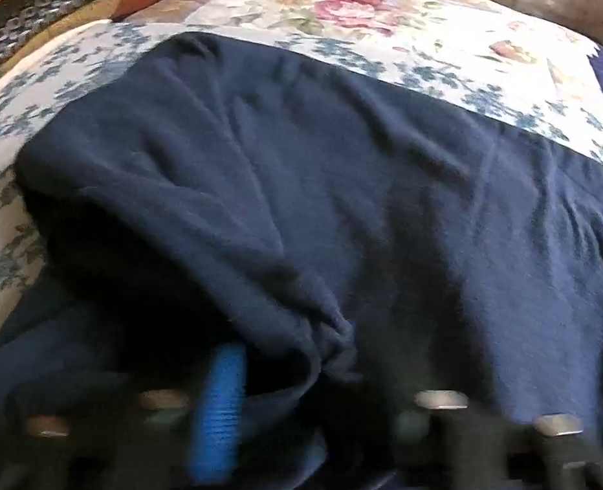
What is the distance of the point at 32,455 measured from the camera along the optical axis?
0.06 metres

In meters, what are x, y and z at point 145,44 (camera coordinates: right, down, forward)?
(-0.142, -0.180, 0.319)

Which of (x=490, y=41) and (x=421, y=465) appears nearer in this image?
(x=421, y=465)

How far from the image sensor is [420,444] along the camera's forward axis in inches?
2.82

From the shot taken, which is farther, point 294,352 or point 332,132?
point 332,132

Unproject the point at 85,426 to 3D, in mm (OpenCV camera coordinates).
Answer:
(-43, 36, 67)

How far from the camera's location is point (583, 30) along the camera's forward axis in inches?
54.22

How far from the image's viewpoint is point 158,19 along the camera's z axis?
88.9 centimetres

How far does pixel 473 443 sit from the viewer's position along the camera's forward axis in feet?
0.21

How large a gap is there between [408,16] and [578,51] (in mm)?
534

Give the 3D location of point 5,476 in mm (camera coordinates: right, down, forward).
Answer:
(-52, 41, 49)

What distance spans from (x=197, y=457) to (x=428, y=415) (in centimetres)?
4.5

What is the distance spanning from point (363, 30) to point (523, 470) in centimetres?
99.2

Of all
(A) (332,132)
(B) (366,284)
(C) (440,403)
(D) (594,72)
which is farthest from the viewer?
(D) (594,72)

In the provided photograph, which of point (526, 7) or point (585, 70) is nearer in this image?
point (585, 70)

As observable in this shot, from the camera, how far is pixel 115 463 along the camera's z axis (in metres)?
0.06

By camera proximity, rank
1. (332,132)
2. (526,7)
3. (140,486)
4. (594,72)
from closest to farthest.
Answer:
1. (140,486)
2. (332,132)
3. (594,72)
4. (526,7)

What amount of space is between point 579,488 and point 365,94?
22.0 cm

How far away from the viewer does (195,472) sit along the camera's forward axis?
61 mm

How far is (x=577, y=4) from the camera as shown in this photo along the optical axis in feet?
4.27

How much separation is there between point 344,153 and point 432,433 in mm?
169

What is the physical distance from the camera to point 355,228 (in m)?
0.19
